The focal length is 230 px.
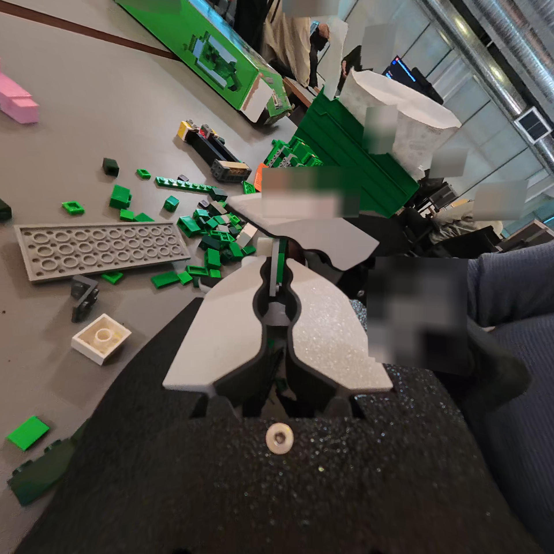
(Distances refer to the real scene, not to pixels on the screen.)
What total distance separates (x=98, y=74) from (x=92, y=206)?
0.655 ft

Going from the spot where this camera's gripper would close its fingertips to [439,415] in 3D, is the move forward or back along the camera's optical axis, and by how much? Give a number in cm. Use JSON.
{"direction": "back", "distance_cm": 8.6}

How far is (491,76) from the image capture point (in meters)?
4.167

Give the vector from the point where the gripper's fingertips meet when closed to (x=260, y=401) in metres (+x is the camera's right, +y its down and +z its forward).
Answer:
(-0.011, 0.088, 0.003)

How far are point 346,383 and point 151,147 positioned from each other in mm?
269

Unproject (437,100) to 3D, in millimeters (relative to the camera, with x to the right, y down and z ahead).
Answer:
(2981, -3281, 4314)

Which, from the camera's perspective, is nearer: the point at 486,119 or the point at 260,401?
the point at 260,401

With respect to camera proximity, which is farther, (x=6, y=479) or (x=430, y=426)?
(x=6, y=479)

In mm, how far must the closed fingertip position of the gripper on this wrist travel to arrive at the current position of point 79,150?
175

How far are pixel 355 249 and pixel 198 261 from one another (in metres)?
0.118

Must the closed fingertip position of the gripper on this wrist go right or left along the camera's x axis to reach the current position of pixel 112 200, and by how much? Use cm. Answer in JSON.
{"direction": "left", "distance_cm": 11.3}

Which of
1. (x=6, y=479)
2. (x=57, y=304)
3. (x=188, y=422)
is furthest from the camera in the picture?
(x=57, y=304)

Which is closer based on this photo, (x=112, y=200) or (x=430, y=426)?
(x=430, y=426)

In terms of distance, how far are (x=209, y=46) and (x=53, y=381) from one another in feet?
1.761

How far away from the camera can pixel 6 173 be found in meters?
0.134

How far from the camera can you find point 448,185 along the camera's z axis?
3.317m

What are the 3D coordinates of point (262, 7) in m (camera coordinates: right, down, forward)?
(-0.095, -1.716, 1.480)

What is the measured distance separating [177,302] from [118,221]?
7.1cm

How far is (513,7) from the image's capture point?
3.136m

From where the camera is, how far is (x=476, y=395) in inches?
4.57

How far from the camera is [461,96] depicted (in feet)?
15.898

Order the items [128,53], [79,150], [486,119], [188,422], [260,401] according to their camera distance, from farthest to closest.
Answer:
[486,119]
[128,53]
[79,150]
[260,401]
[188,422]

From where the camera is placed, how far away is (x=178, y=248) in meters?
0.165

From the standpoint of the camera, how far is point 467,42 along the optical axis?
13.343 ft

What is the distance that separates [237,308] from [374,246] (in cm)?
9.9

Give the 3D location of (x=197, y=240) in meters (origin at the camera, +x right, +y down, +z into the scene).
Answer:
(-0.067, -0.031, 0.196)

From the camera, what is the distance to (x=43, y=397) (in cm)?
9.4
